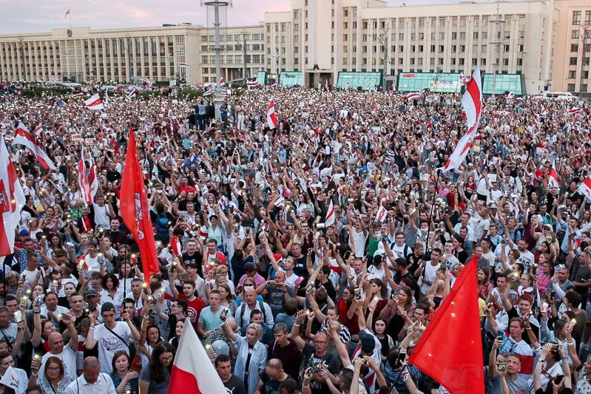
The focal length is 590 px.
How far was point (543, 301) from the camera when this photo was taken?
703 centimetres

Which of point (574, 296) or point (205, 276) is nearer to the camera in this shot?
point (574, 296)

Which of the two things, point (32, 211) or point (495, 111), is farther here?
point (495, 111)

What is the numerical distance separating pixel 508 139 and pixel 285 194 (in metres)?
12.4

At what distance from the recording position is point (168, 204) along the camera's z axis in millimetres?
11471

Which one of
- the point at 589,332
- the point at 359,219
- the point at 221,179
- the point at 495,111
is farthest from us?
the point at 495,111

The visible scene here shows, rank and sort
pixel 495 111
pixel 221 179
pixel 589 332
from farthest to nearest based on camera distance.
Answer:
1. pixel 495 111
2. pixel 221 179
3. pixel 589 332

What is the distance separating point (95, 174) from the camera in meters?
11.6

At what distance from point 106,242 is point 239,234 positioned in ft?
6.96

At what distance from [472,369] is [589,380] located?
175 centimetres

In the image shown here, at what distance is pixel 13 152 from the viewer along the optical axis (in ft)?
61.7

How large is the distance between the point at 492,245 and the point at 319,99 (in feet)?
109

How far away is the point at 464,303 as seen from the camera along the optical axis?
3806 mm

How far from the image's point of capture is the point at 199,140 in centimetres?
2162

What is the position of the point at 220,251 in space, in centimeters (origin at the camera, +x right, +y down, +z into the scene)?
(-116, 87, 934)

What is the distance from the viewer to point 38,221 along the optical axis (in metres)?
10.1

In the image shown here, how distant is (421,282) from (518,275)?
1.46 m

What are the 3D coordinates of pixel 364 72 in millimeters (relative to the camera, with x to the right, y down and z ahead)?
(8237, -14750, 69763)

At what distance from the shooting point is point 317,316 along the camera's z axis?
6.38 meters

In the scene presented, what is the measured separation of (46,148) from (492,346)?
16.9m

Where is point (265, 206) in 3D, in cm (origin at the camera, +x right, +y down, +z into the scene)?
(-64, 21, 1270)

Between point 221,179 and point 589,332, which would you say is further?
point 221,179

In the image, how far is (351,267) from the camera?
7907 millimetres
